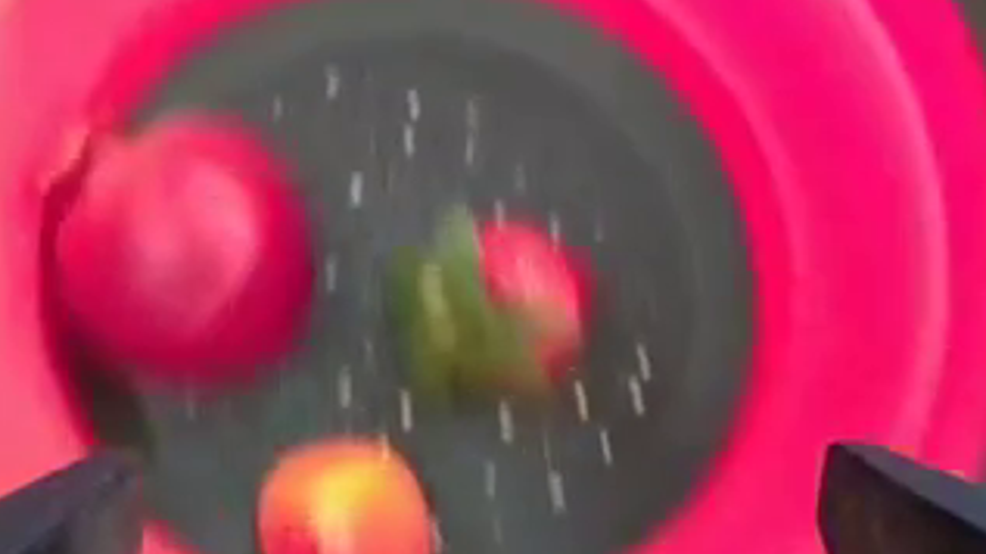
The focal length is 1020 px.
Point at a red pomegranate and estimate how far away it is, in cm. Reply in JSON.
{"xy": [185, 234], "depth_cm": 17.9}
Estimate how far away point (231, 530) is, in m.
0.197
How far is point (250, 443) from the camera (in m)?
0.204
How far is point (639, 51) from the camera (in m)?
0.209
